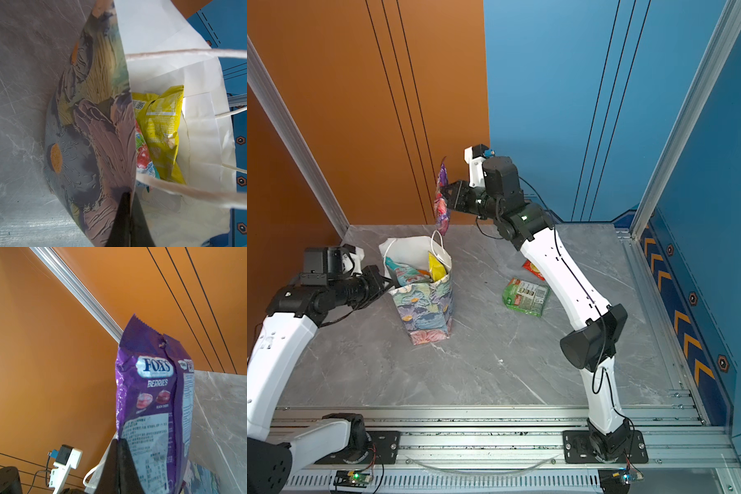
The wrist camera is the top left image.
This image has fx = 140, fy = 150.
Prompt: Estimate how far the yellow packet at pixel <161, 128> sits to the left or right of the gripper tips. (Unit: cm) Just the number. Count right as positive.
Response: 4.4

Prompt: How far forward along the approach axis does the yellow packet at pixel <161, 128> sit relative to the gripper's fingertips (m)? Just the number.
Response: 0.109

